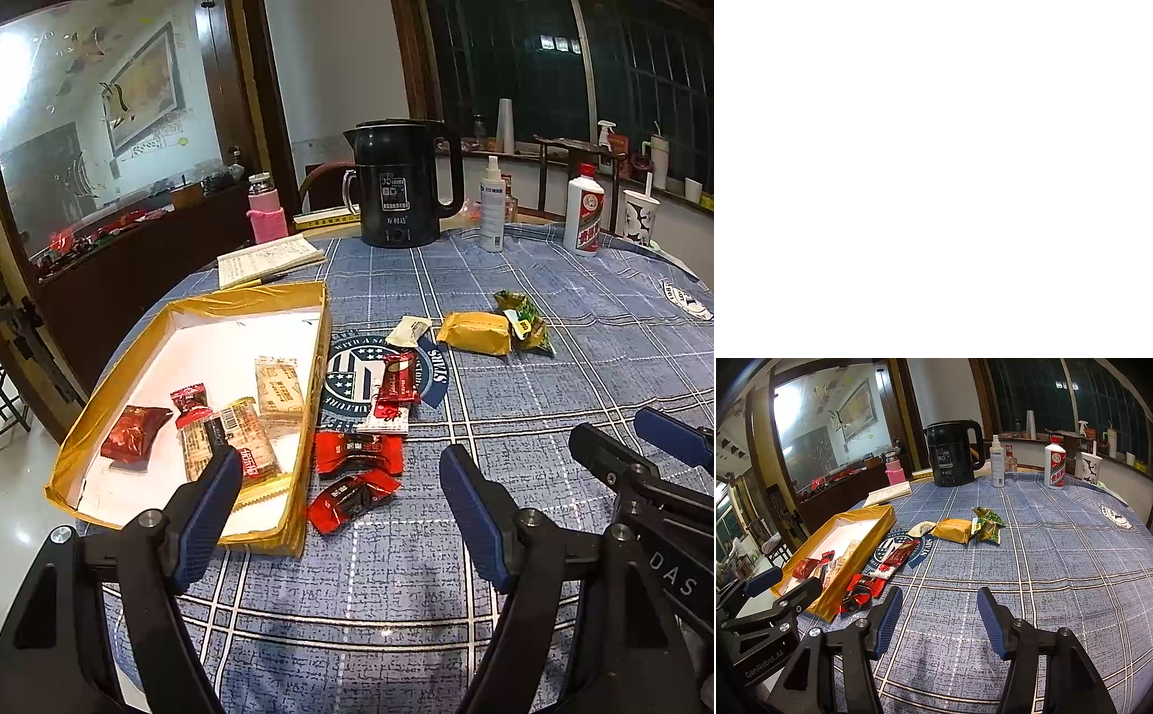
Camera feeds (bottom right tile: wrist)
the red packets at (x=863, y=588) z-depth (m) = 0.231
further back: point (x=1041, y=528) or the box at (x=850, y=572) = point (x=1041, y=528)
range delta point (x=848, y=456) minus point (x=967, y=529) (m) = 1.019
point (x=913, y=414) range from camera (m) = 1.462
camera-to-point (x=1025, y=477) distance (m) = 0.508
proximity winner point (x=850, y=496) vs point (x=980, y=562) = point (x=980, y=562)
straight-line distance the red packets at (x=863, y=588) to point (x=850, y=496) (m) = 1.364
